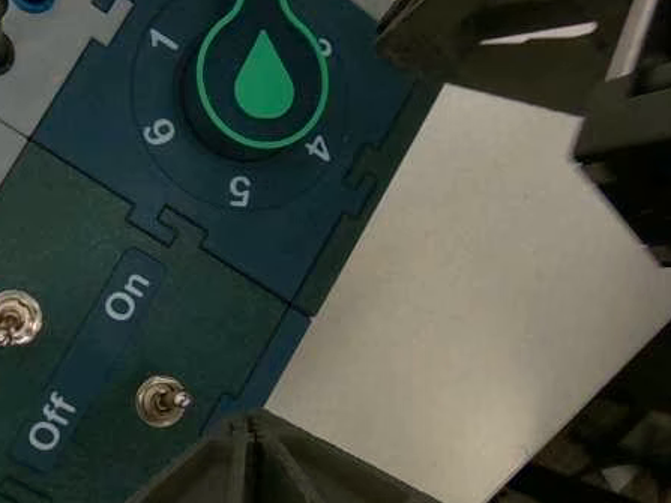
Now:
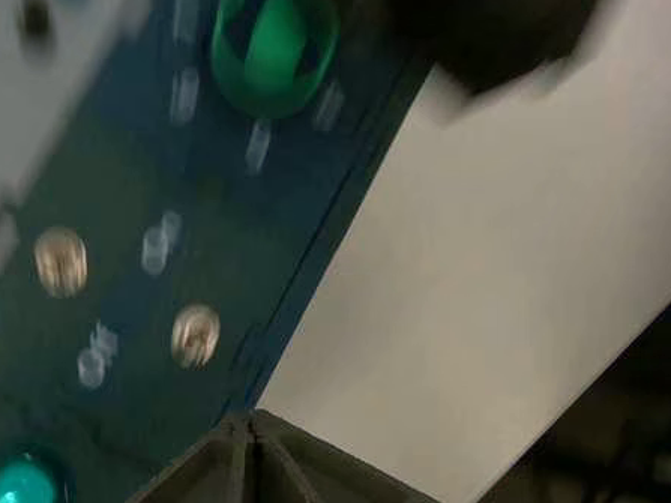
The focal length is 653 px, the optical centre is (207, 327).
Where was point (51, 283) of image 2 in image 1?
[1, 343]
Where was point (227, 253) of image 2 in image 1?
[198, 312]
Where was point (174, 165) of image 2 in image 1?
[144, 214]
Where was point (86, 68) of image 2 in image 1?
[47, 100]
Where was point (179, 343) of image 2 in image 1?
[144, 407]
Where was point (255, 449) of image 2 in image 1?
on the gripper
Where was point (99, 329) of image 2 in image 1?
[55, 400]
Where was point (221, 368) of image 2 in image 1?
[191, 430]
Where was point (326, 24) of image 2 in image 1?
[320, 68]
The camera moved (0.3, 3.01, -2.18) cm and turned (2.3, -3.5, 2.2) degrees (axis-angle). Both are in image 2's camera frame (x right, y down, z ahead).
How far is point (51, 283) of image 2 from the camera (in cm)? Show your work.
Match in image 1: (1, 343)
Lens distortion: small
Without the rotation = (1, 343) rotated by (-2.3, 3.5, -2.2) degrees = (45, 376)
Disparity in y = 376 − 283 = 93 px
Pixels from centre = 376 − 327 = 49 px
Depth = (focal length × move down − pixels from centre × move ahead) ÷ disparity = (653 × 3.01 − 49 × (-2.18)) ÷ 93 = (1965.53 − (-106.82)) ÷ 93 = 2072.35 ÷ 93 = 22.3 cm
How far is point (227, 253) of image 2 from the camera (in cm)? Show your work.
Match in image 1: (198, 312)
Lens distortion: small
Without the rotation = (198, 312) rotated by (-2.3, 3.5, -2.2) degrees = (238, 338)
Disparity in y = 338 − 253 = 85 px
Pixels from centre = 338 − 327 = 11 px
Depth = (focal length × move down − pixels from centre × move ahead) ÷ disparity = (653 × 3.01 − 11 × (-2.18)) ÷ 85 = (1965.53 − (-23.98)) ÷ 85 = 1989.51 ÷ 85 = 23.4 cm
